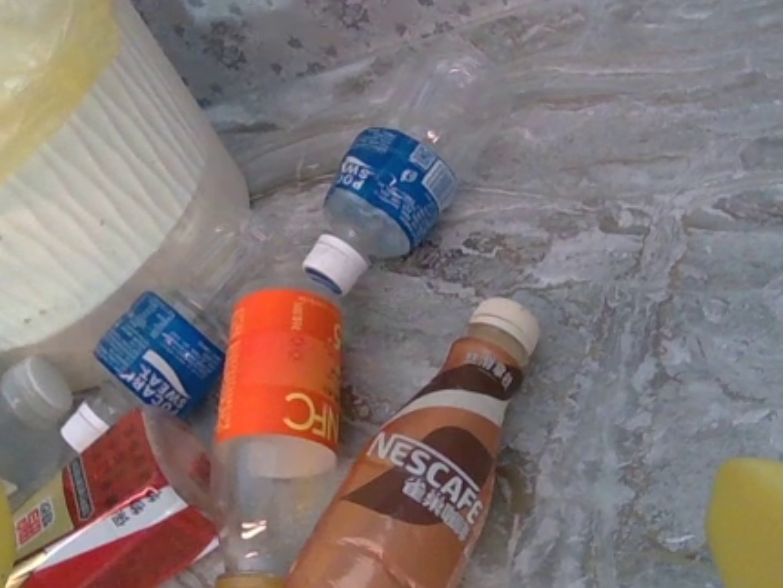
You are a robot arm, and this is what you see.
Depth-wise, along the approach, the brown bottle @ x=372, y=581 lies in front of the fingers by 0.10 metres.
